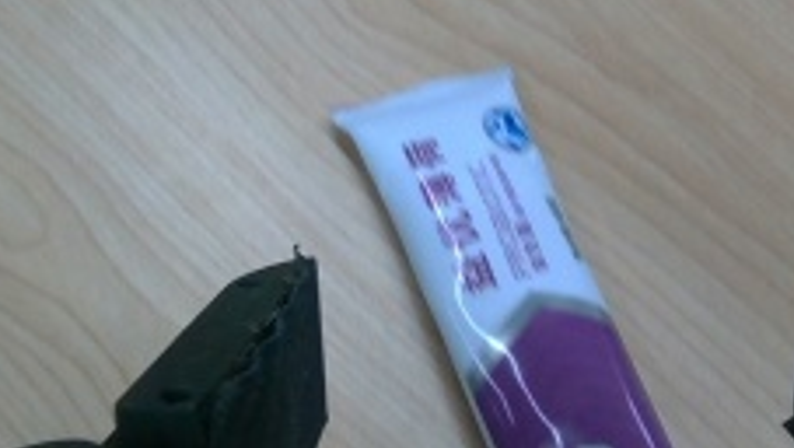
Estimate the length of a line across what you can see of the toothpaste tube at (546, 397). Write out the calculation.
Physical size: about 3.3 cm
Edges: (482, 426), (629, 360)
Size in pixels = sqrt((629 - 482)^2 + (426 - 360)^2) = 161 px
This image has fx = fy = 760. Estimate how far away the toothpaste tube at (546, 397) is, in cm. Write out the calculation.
Depth = focal length * physical size / size in pixels = 760 * 3.3 / 161 = 15.6 cm
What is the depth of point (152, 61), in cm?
18.6
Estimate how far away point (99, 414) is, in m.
0.155
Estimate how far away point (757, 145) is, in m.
0.204
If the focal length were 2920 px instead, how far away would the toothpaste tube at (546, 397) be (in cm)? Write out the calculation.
Depth = focal length * physical size / size in pixels = 2920 * 3.3 / 161 = 59.9 cm
